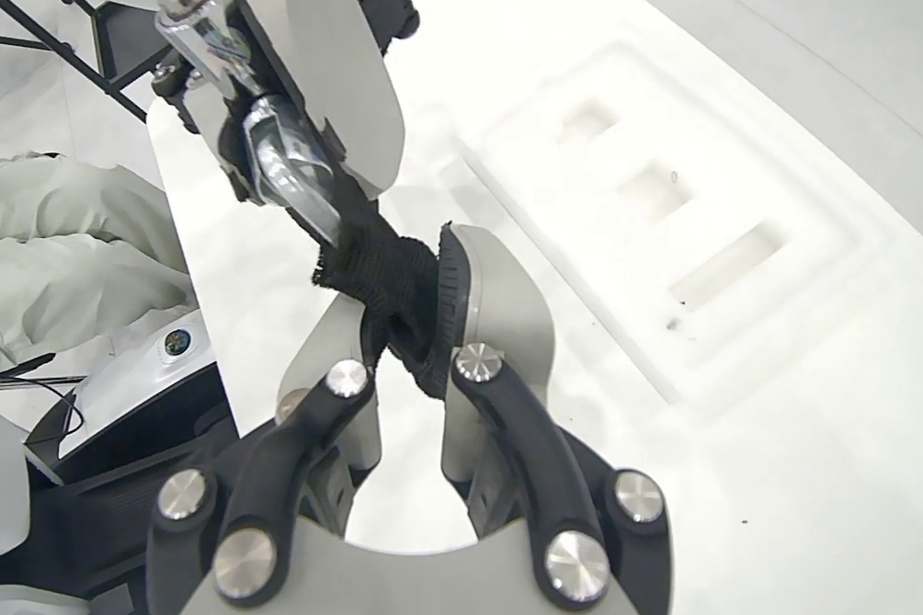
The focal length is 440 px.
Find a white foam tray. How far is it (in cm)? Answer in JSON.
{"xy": [777, 346], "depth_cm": 33.4}
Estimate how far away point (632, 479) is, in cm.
7.2
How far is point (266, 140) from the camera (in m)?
0.103
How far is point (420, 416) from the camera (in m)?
0.387
